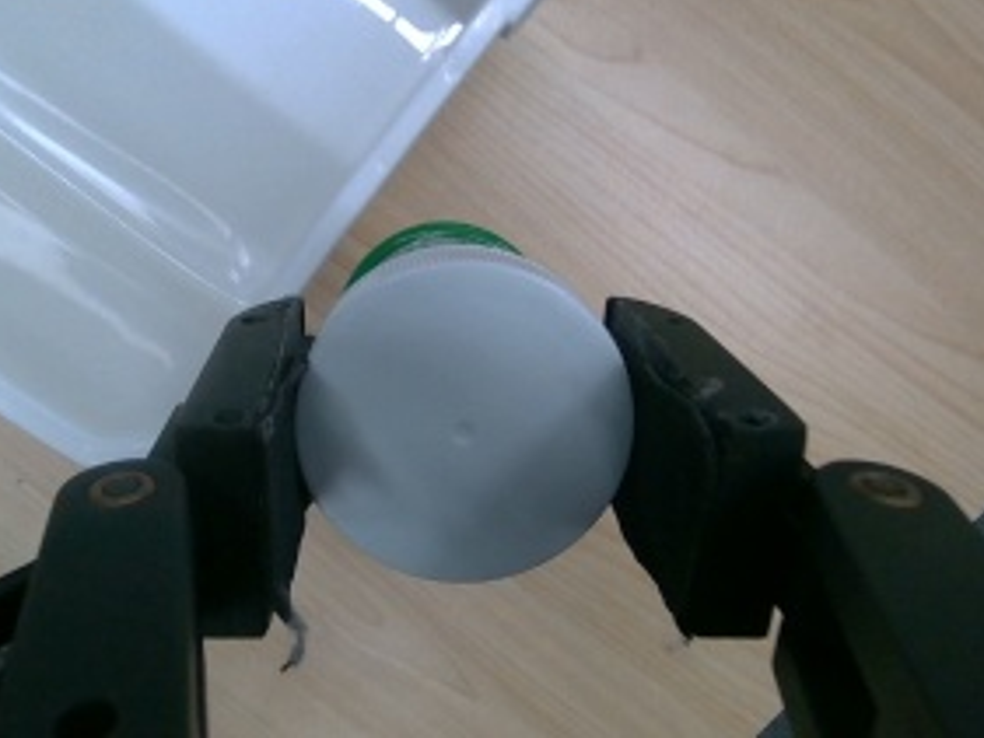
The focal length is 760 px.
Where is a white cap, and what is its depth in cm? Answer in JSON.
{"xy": [463, 400], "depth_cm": 8.9}
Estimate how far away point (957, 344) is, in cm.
27.6
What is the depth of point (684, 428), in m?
0.077
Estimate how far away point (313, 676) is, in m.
0.306
